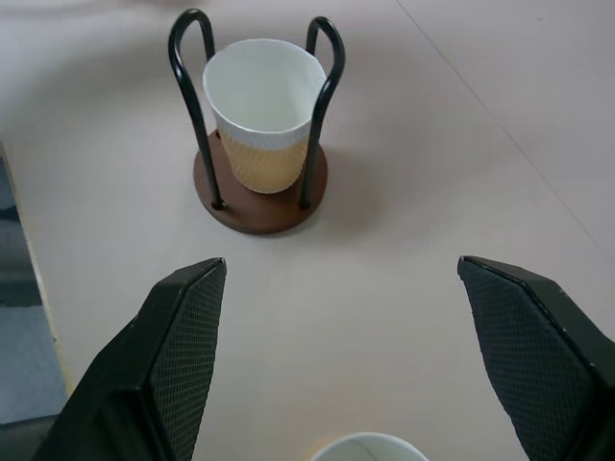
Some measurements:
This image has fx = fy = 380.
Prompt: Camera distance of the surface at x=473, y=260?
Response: Looks like 9.8 cm.

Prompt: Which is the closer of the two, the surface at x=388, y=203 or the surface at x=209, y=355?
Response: I'd say the surface at x=209, y=355.

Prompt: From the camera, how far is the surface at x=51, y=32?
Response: Roughly 33.5 cm from the viewpoint.

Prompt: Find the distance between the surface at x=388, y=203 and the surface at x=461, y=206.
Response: About 6.2 cm.

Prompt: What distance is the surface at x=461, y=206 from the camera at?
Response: Its depth is about 30.9 cm.

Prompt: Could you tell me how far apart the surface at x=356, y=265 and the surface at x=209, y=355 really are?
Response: It's about 20.2 cm.

